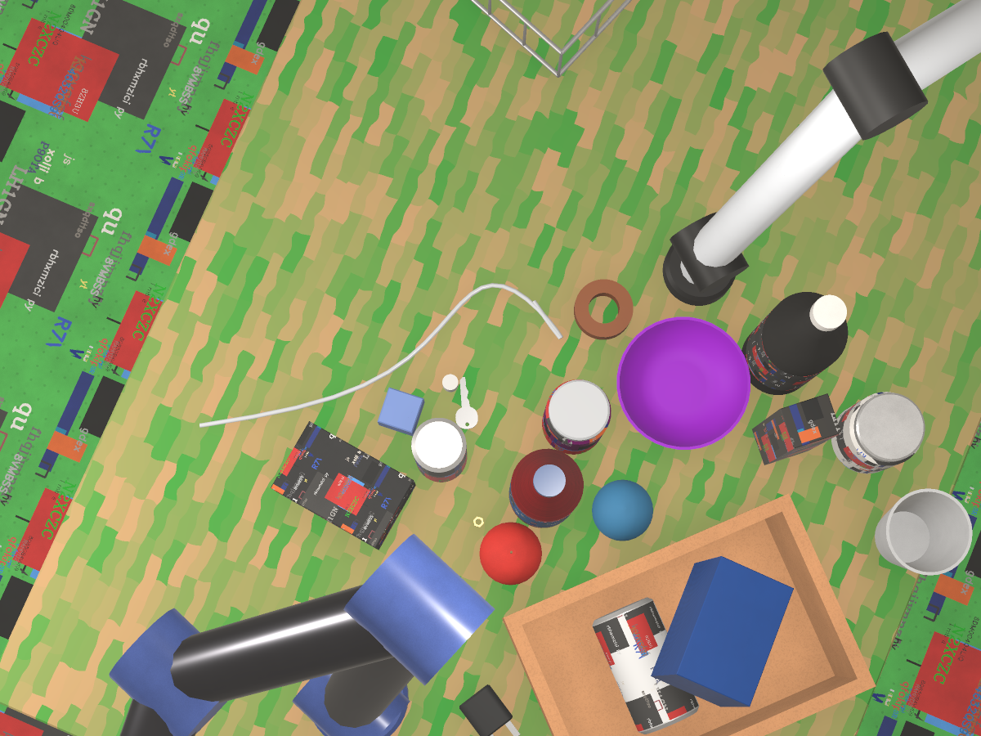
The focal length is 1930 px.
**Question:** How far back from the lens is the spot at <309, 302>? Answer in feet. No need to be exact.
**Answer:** 7

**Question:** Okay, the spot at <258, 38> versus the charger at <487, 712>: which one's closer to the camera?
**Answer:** charger at <487, 712>

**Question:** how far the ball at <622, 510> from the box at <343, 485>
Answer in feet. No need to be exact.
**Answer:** 1

